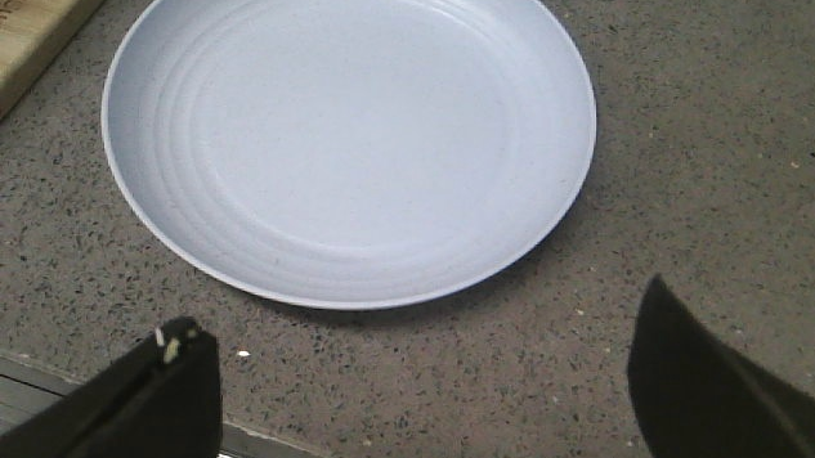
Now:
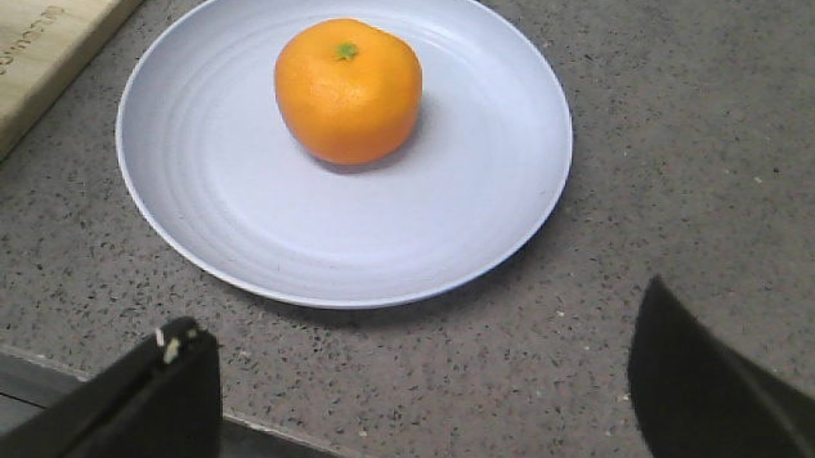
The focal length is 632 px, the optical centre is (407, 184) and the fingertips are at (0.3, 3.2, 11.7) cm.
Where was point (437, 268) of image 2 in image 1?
[447, 263]
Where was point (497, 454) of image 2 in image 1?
out of view
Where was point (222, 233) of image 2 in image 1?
[216, 223]
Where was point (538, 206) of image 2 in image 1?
[558, 195]
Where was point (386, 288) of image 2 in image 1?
[393, 286]
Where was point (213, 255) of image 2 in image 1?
[206, 248]
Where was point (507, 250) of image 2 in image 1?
[525, 245]
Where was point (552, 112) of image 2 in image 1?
[574, 92]
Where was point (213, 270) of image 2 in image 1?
[204, 267]
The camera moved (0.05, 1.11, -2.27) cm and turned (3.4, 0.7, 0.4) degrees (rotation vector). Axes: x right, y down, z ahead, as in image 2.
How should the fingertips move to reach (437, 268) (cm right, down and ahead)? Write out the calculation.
Same point in image 1: (447, 263)
Lens distortion: small
Without the rotation = (447, 263) rotated by (-3.4, -0.7, -0.4) degrees = (440, 301)
Disparity in y = 301 − 268 = 33 px
Pixels from centre = 301 − 184 = 117 px
Depth = (focal length × move down − pixels from centre × move ahead) / disparity = (632 × 1.11 − 117 × (-2.27)) / 33 = (701.52 − (-265.59)) / 33 = 967.11 / 33 = 29.3 cm
Right of the camera = (x − centre x) × depth / focal length = (437 − 407) × 29.3 / 632 = 1.4 cm
Down from the camera = (y − centre y) × depth / focal length = (268 − 184) × 29.3 / 632 = 3.9 cm
Offset = (right, down, depth) − fingertips = (1.4, 3.9, 29.3) − (0.3, 3.2, 11.7) = (1.1, 0.7, 17.6) cm
Would closing now pinch that exact spot? no
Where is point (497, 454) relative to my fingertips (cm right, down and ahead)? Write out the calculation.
Same point in image 1: out of view, so can't triangulate
Depth by eye ≈ 25.4 cm
Right of the camera = (x − centre x) × depth / focal length = (497 − 407) × 25.4 / 632 = 3.6 cm
Down from the camera = (y − centre y) × depth / focal length = (454 − 184) × 25.4 / 632 = 10.9 cm
Offset = (right, down, depth) − fingertips = (3.6, 10.9, 25.4) − (0.3, 3.2, 11.7) = (3.3, 7.7, 13.7) cm
Would closing now pinch that exact spot? no
